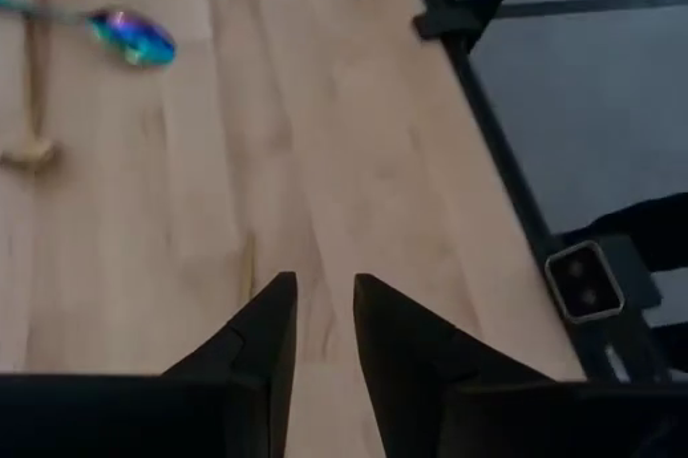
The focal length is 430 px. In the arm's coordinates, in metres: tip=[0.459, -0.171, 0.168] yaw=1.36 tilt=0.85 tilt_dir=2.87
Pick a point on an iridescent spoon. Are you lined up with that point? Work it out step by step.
Iridescent spoon: pixel (134, 37)
Going straight down, the gripper lands at: (290, 389)
Offset right in the image ≈ -0.127 m
Offset up in the image ≈ 0.256 m
Image right, in the arm's axes = (cos(yaw), sin(yaw)) = (cos(1.36), sin(1.36)) = (0.209, 0.978)
Image up, in the arm's axes = (-sin(yaw), cos(yaw)) = (-0.978, 0.209)
Move = offset right × image right + offset up × image up = -0.127 × (0.209, 0.978) + 0.256 × (-0.978, 0.209) = (-0.277, -0.071) m
Target = tip + move = (0.459, -0.171) + (-0.277, -0.071) = (0.182, -0.242) m
Length of the move = √((-0.277)² + (-0.071)²) = 0.286 m
Lined up (within 0.02 m)? 0.286 ≥ 0.02, so no
